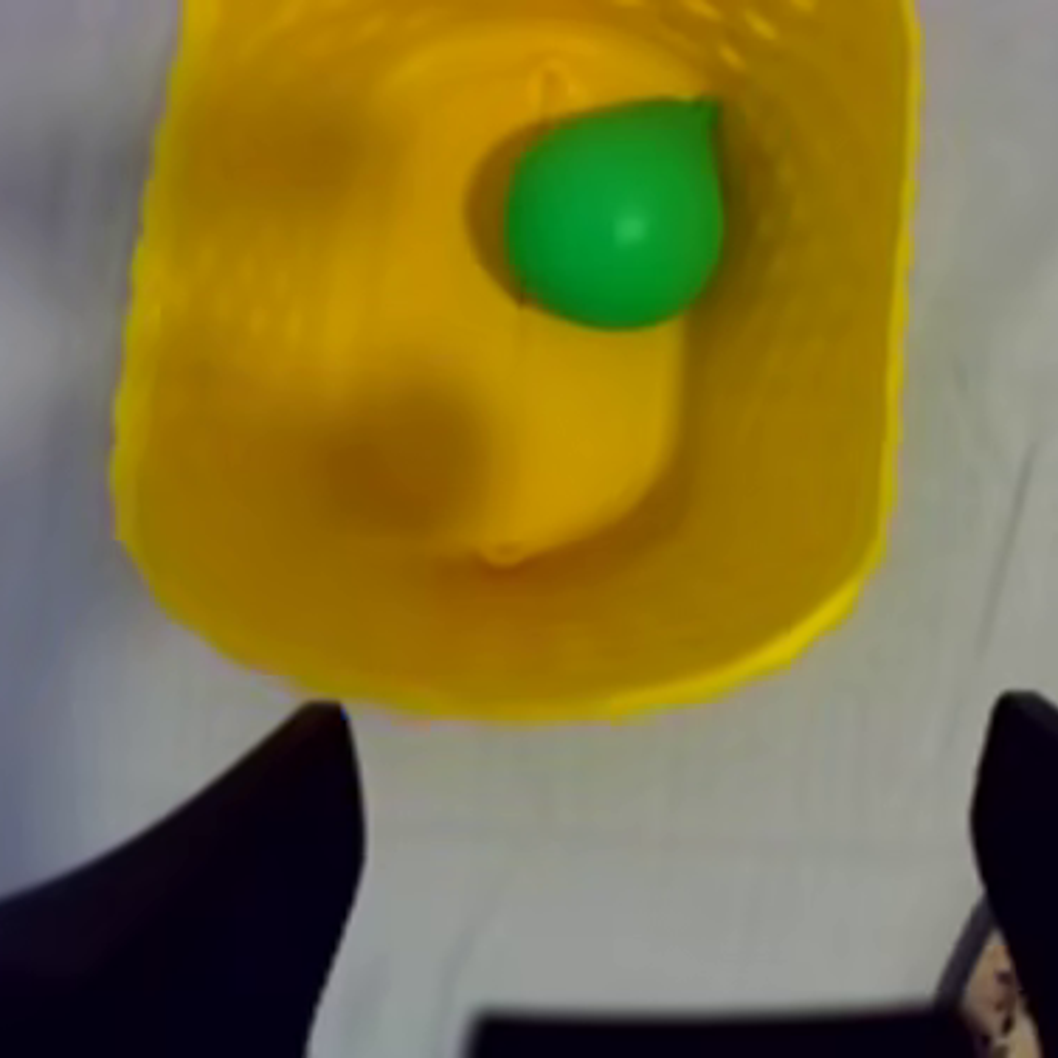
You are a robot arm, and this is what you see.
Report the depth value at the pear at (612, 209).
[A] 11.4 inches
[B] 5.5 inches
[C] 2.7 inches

A

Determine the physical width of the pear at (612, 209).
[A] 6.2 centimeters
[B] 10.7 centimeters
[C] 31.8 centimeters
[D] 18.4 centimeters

A

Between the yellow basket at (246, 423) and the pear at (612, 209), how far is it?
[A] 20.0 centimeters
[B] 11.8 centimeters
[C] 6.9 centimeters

B

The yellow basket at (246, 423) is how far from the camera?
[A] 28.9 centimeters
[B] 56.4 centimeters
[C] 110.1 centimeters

A

